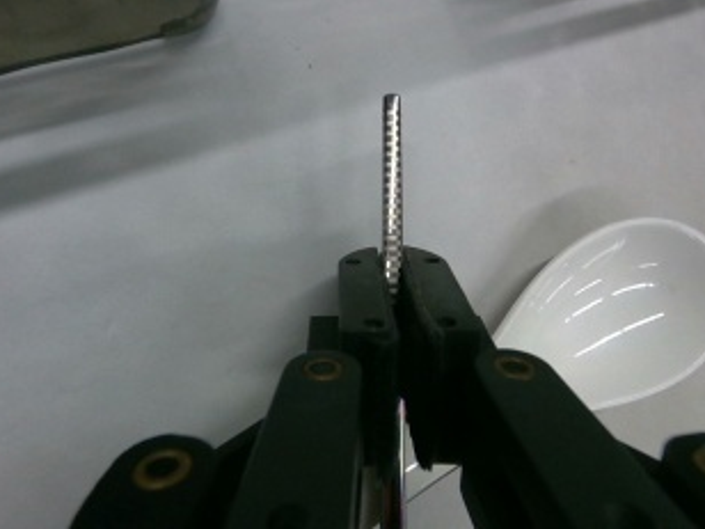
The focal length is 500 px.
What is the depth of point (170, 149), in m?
0.102
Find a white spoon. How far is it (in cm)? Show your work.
Pixel: (619, 312)
Edges: (555, 258), (704, 360)
Size in the image = √((704 - 555)² + (360 - 258)²) = 181 px
Real size ≈ 4.5 cm
Depth = focal length × real size / size in the image = 500 × 4.5 / 181 = 12.4 cm
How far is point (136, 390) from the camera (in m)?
0.094
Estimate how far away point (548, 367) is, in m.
0.068
